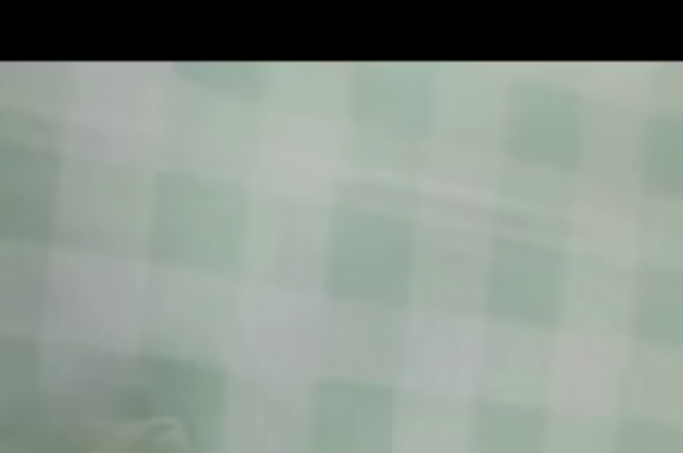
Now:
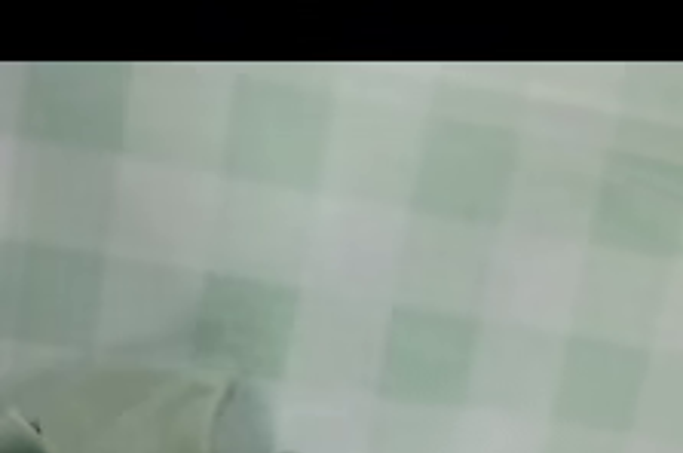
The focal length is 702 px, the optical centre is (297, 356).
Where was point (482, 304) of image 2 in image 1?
[398, 372]
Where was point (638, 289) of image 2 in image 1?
[530, 354]
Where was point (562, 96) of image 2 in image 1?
[455, 190]
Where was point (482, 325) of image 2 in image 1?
[399, 391]
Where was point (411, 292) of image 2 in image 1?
[335, 363]
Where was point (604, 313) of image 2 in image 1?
[504, 377]
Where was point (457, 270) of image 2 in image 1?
[375, 342]
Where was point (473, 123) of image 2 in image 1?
[382, 213]
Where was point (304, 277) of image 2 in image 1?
[236, 351]
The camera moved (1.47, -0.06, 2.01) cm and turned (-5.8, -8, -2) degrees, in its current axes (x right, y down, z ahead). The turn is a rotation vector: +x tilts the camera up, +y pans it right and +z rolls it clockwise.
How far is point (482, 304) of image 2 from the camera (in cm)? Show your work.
In image 1: (398, 372)
Lens distortion: small
With the camera's turn undone = (398, 372) rotated by (5.8, 8, 2) degrees = (502, 306)
Shift in x = 502 - 482 = 20 px
Pixels from centre = 502 - 297 = 205 px
Depth = (focal length × move right - pixels from centre × move ahead) / shift = (702 × 1.47 - 205 × 2.01) / 20 = (1031.94 - 412.05) / 20 = 619.89 / 20 = 31.0 cm
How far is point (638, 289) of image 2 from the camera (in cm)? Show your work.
In image 1: (530, 354)
Lens distortion: small
With the camera's turn undone = (530, 354) rotated by (5.8, 8, 2) degrees = (648, 291)
Shift in x = 648 - 638 = 10 px
Pixels from centre = 648 - 297 = 351 px
Depth = (focal length × move right - pixels from centre × move ahead) / shift = (702 × 1.47 - 351 × 2.01) / 10 = (1031.94 - 705.51) / 10 = 326.43 / 10 = 32.6 cm
